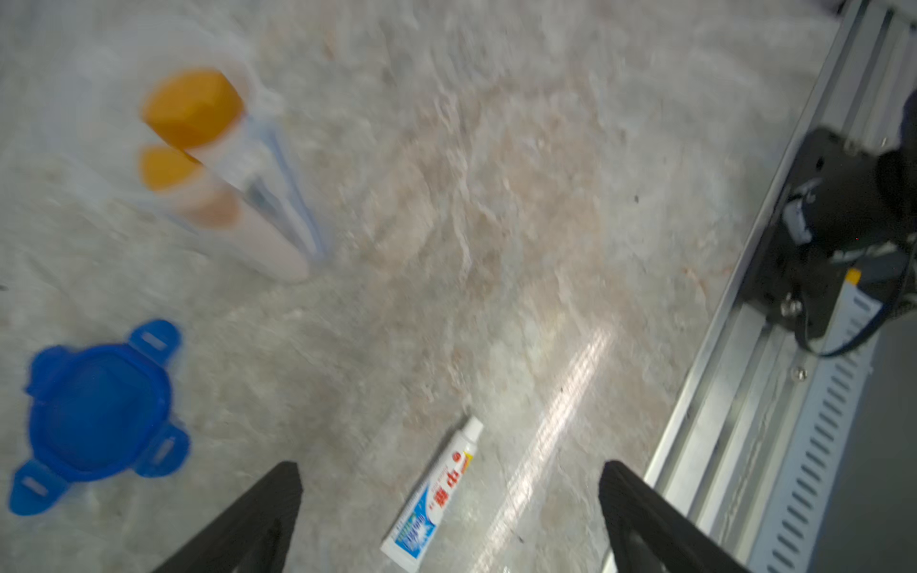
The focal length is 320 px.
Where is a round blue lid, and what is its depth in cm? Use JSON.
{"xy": [100, 412], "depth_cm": 22.3}
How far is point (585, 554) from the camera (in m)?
0.227
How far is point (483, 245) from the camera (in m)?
0.273
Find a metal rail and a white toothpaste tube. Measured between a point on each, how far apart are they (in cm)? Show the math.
Metal rail: pixel (744, 396), depth ~ 25.9 cm
White toothpaste tube: pixel (436, 491), depth ~ 21.8 cm
Offset in the image plane ~ 25.2 cm
Depth offset = 25.9 - 21.8 = 4.1 cm
Distance = sqrt(offset in the image plane**2 + depth offset**2) = sqrt(25.2**2 + 4.1**2) = 25.5 cm
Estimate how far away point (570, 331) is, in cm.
26.1
